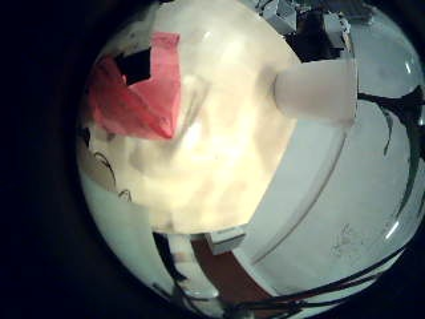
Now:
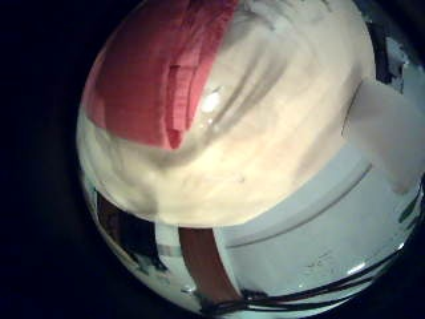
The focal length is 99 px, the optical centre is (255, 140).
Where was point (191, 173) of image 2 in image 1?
[187, 155]
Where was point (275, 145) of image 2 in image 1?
[225, 131]
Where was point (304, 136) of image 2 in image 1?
[242, 122]
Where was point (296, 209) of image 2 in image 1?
[298, 199]
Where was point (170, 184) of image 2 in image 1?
[175, 167]
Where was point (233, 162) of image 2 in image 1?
[206, 144]
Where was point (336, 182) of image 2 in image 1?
[321, 160]
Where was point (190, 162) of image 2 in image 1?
[185, 148]
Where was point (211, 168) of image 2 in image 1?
[196, 150]
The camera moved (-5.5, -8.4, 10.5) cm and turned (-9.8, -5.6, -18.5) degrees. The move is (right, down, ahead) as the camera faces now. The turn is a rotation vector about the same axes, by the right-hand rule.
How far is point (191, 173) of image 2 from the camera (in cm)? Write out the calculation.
Match in image 1: (187, 155)
Lens distortion: too large to triangulate
Estimated depth ≈ 9.9 cm
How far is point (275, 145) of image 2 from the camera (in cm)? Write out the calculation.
Match in image 1: (225, 131)
Lens distortion: small
With the camera's turn undone = (225, 131) rotated by (9.8, 5.6, 18.5) degrees = (241, 106)
Parallax in y = 106 - 145 = -39 px
Pixels from centre = 106 - 140 = -34 px
Depth = (focal length × move down - pixels from centre × move ahead) / parallax = (99 × (-8.4) - (-34) × 10.5) / (-39) = (-831.6 - (-357)) / (-39) = -474.6 / (-39) = 12.2 cm
